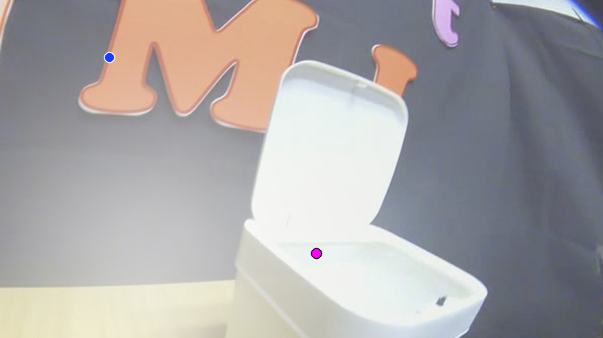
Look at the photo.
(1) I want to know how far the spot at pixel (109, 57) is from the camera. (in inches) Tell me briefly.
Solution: Roughly 15.9 inches.
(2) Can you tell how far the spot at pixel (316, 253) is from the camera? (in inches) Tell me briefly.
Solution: About 14.3 inches from the camera.
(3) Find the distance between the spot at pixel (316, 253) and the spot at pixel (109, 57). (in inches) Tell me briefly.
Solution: My estimate is 16.7 inches.
